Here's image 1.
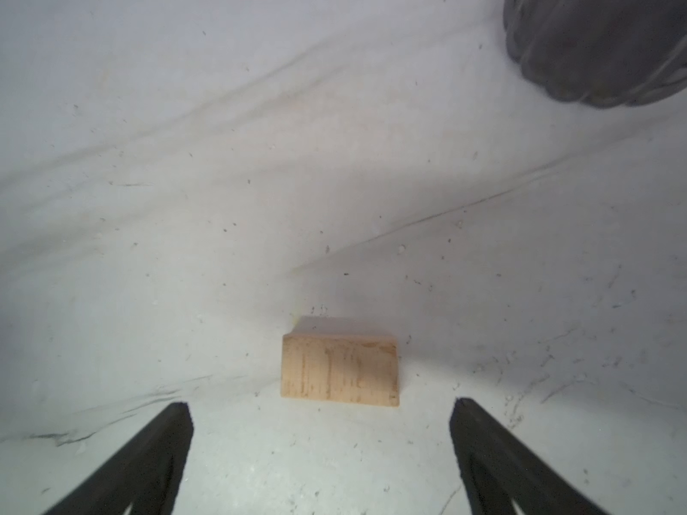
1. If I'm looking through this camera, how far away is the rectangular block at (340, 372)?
I'd say 145 millimetres.
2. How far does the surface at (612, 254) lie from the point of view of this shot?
It's 153 millimetres away.
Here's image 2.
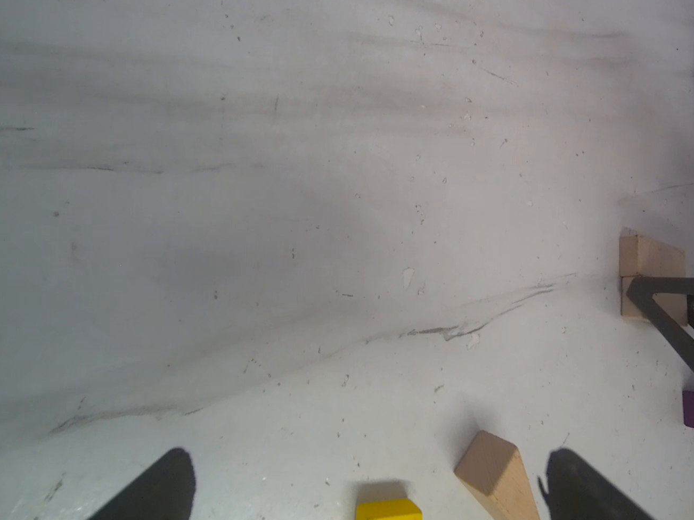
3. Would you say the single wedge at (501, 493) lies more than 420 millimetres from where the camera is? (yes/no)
no
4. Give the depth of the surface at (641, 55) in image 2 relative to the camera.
290 millimetres, roughly.
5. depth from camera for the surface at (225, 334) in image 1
170 millimetres or so.
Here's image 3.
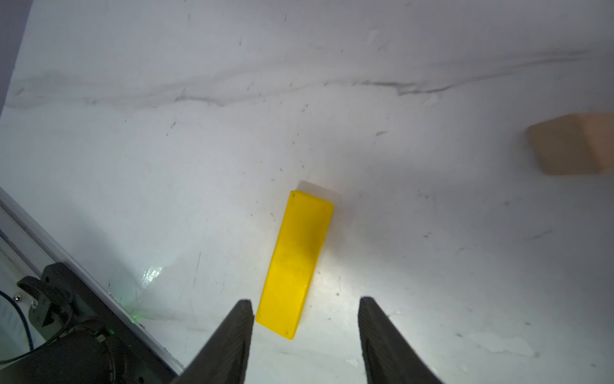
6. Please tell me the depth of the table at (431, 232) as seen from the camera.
About 139 millimetres from the camera.
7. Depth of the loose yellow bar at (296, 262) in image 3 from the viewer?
Around 147 millimetres.
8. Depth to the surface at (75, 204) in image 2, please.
It's 150 millimetres away.
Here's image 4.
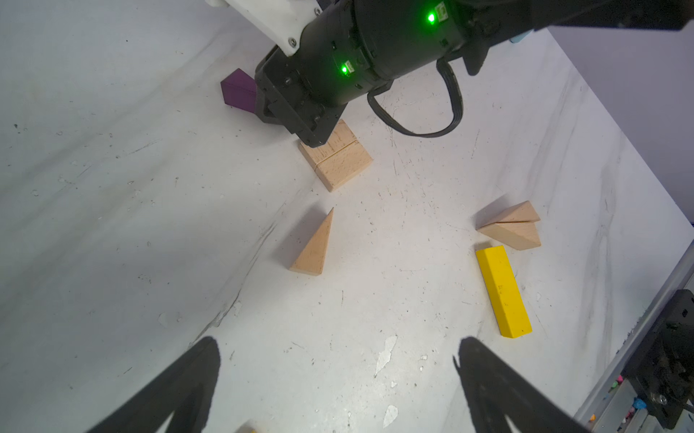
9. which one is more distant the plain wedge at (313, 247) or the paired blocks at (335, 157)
The paired blocks, it's more distant.
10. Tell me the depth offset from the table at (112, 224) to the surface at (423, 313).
Around 51 millimetres deeper.
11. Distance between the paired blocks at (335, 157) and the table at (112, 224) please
My estimate is 201 millimetres.
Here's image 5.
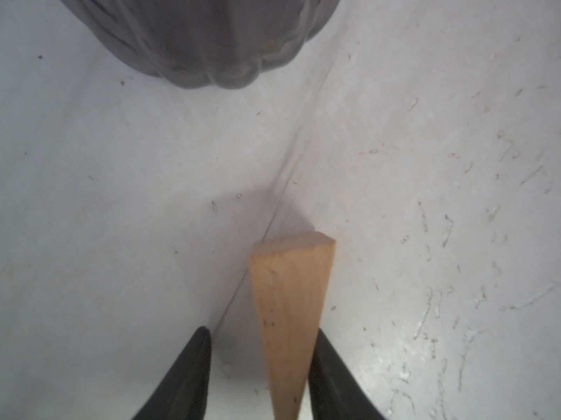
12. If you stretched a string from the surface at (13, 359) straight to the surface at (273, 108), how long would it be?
Around 139 millimetres.
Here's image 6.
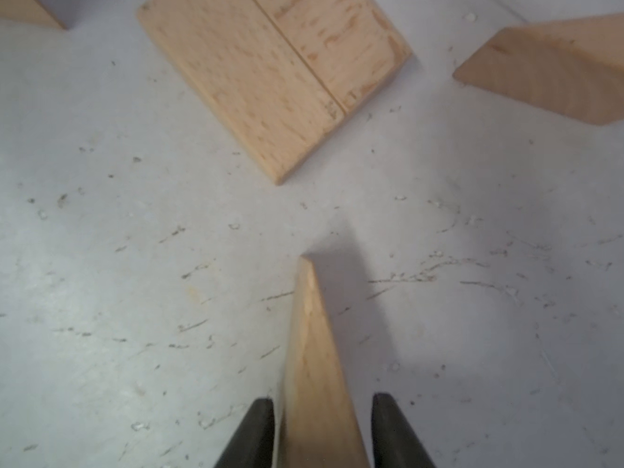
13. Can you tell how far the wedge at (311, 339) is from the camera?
It's about 85 millimetres away.
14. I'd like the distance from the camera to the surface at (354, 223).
Its depth is about 113 millimetres.
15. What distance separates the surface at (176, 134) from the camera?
106 millimetres, roughly.
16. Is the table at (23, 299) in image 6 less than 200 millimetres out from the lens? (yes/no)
yes
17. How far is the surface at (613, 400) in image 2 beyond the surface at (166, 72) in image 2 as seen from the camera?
Around 68 millimetres deeper.
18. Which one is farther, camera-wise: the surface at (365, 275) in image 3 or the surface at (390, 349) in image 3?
The surface at (365, 275) in image 3, I'd say.
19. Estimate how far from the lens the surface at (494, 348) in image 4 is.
Roughly 260 millimetres.
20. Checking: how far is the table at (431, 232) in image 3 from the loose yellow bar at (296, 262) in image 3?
Best guess: 91 millimetres.
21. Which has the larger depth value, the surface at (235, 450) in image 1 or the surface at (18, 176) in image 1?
My answer is the surface at (18, 176) in image 1.
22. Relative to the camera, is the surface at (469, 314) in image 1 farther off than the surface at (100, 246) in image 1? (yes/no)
no
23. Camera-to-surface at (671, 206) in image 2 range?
Close to 282 millimetres.
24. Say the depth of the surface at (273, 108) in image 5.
Roughly 89 millimetres from the viewpoint.
